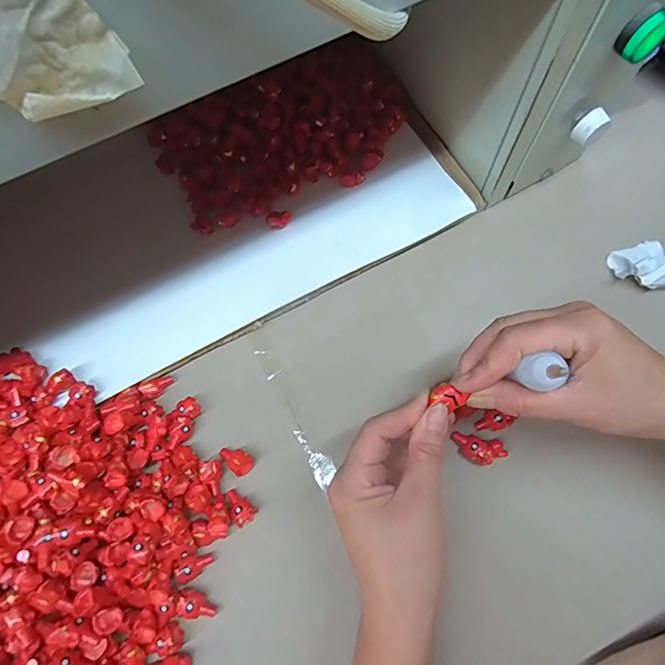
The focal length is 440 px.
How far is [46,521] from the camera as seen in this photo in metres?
0.292

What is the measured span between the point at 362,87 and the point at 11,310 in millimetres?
450

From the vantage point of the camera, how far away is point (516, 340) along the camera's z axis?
0.245 m

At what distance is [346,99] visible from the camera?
1.358 feet

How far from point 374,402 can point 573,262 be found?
0.755 feet

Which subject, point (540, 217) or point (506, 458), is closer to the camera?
point (506, 458)

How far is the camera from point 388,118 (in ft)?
1.338

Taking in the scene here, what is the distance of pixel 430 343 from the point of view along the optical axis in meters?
0.367

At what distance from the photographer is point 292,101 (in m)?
0.394

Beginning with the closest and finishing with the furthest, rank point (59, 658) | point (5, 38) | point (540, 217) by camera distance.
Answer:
point (5, 38) < point (59, 658) < point (540, 217)

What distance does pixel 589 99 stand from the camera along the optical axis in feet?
1.092

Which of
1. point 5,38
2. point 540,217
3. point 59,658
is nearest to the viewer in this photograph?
point 5,38

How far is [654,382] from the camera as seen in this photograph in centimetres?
23.6

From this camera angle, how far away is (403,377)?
1.167 ft

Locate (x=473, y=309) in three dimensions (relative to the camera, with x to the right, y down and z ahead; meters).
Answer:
(0.121, -0.019, 0.378)

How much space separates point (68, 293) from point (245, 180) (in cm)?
30.8

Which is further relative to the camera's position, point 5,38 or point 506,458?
point 506,458

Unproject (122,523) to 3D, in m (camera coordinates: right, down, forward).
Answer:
(-0.141, 0.129, 0.296)

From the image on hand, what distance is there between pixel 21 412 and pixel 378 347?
0.272 meters

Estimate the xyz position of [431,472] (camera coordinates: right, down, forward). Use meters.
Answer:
(0.057, 0.080, 0.252)

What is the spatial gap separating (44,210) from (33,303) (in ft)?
0.368

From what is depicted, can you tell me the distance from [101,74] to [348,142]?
27.9 cm
